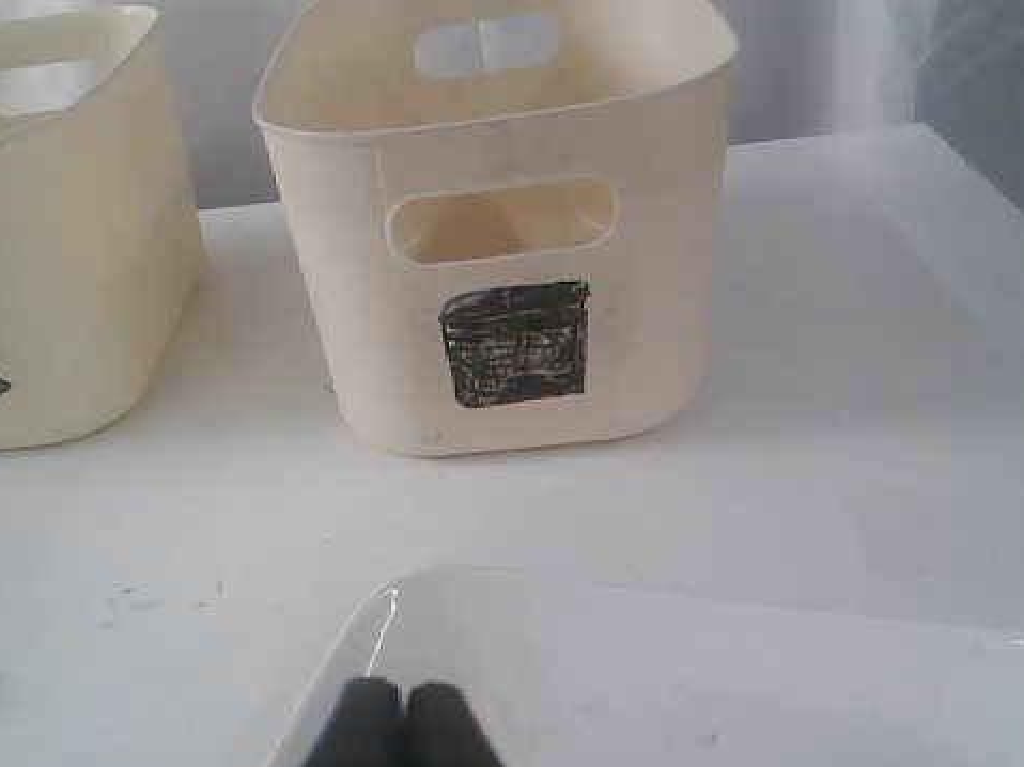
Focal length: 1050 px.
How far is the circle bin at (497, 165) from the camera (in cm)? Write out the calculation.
True size ≈ 15.9 cm
Edges: (291, 227), (715, 227)
Size in pixels = 715 - 291 = 424 px
Depth = focal length * true size / size in pixels = 1050 * 15.9 / 424 = 39.4 cm
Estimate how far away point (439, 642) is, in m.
0.379
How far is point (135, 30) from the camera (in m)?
0.580
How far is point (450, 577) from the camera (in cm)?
40.3
